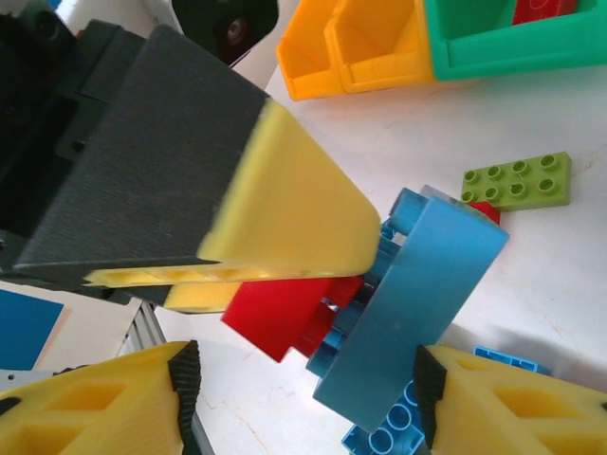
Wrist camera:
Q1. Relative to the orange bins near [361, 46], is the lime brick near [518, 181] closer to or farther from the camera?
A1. closer

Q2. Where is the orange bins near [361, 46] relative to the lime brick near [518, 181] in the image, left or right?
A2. left

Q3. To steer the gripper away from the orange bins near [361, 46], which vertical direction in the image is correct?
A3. down

